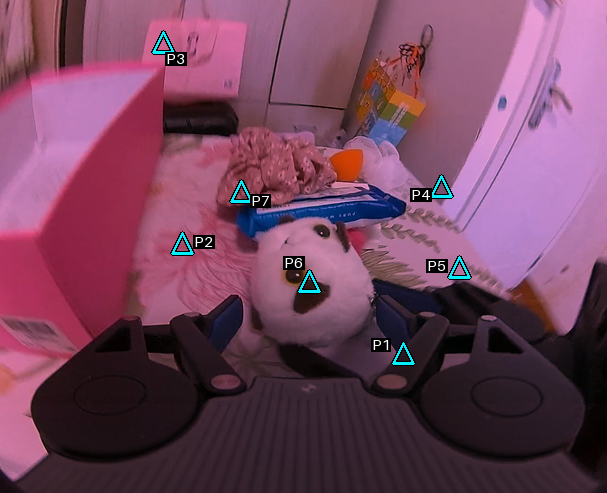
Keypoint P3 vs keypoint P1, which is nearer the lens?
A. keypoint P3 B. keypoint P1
B
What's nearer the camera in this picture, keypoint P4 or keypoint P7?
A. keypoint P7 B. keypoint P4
A
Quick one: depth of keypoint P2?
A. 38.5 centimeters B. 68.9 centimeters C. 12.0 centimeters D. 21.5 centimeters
D
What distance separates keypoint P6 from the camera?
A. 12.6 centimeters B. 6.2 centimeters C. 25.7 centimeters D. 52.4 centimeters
A
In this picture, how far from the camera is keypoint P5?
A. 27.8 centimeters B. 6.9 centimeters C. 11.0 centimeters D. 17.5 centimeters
A
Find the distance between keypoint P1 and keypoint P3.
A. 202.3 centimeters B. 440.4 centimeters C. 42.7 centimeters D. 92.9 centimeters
D
